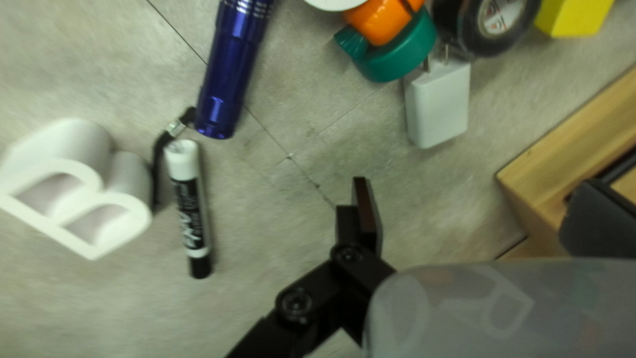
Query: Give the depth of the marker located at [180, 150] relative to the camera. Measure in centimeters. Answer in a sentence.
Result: The camera is separated from the marker located at [180, 150] by 20.9 cm.
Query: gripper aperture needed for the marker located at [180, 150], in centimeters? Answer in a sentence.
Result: Edge to edge, the marker located at [180, 150] spans 1.7 cm.
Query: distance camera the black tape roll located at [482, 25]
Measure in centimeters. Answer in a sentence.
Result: From where the picture was taken, the black tape roll located at [482, 25] is about 20.4 cm away.
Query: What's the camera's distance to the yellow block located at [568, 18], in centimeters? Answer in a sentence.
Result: The yellow block located at [568, 18] has a depth from the camera of 21.6 cm.
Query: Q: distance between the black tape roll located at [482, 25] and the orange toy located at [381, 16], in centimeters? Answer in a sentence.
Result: Going straight from the black tape roll located at [482, 25] to the orange toy located at [381, 16] covers 6.8 cm.
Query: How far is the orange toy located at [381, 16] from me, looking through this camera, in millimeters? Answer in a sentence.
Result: Relative to the camera, the orange toy located at [381, 16] sits at a depth of 178 mm.
